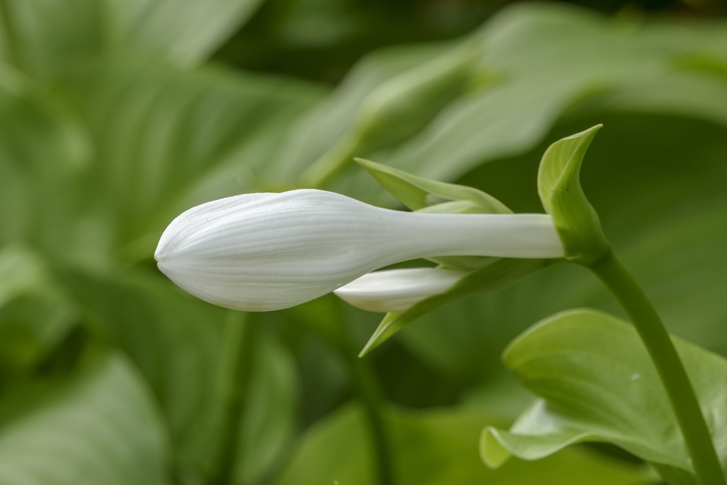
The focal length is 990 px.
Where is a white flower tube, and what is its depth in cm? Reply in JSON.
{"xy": [323, 244], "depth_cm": 23.1}
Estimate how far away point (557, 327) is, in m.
0.300
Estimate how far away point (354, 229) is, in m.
0.235
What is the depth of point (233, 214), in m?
0.228
